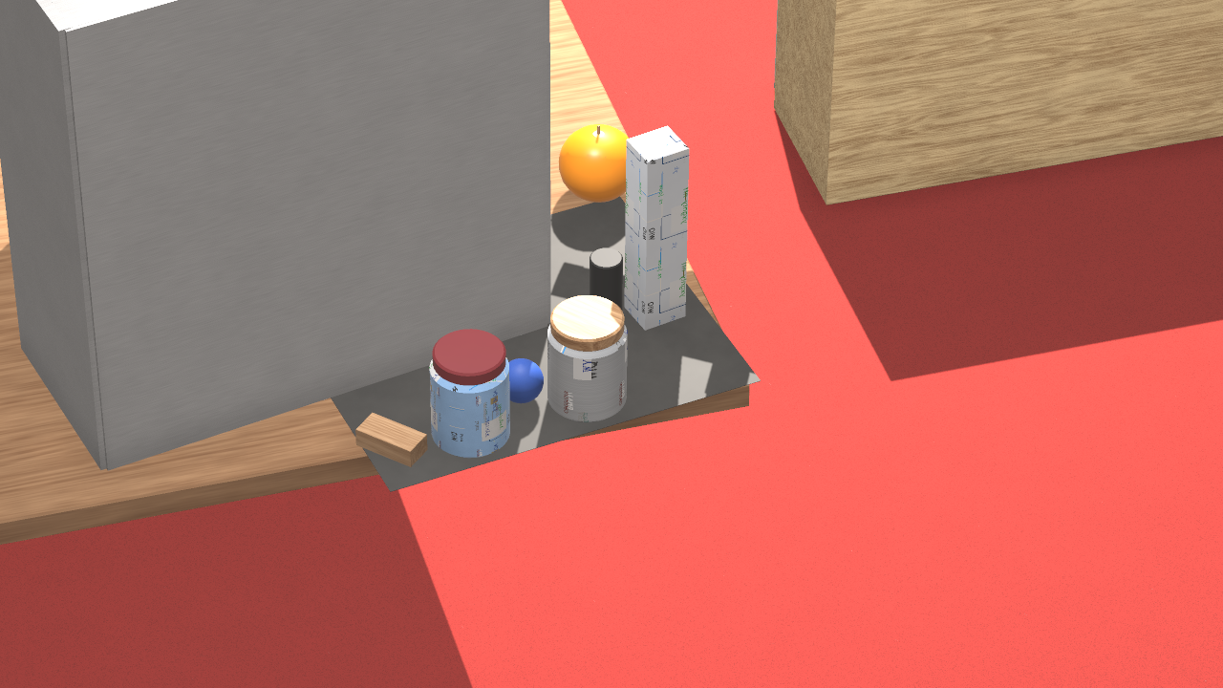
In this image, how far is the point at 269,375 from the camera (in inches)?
152.17

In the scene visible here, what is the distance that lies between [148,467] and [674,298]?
0.540m

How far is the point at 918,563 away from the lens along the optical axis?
4.648 m

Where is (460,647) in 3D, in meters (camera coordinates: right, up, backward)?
(-0.167, -0.335, -4.538)

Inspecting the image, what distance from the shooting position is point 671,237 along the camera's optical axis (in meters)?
3.943

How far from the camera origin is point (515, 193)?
3.881 metres

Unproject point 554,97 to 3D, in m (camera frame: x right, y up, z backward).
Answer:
(-0.059, 0.257, -4.295)

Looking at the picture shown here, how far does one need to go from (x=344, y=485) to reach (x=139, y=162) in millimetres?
1154

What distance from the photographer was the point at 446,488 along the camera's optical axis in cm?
474.0

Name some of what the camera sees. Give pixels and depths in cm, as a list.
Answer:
- block (391, 440): 384.3 cm
- ball (525, 380): 388.7 cm

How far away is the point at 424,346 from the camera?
3.940m

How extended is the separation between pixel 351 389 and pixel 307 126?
0.324 m

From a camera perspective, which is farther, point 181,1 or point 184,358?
point 184,358

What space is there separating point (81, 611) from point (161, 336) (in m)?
0.880

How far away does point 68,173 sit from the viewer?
11.901 ft

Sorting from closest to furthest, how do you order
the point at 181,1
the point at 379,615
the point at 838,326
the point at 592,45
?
the point at 181,1 < the point at 379,615 < the point at 838,326 < the point at 592,45

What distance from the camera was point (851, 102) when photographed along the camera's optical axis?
5058mm

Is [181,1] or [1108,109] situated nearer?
[181,1]
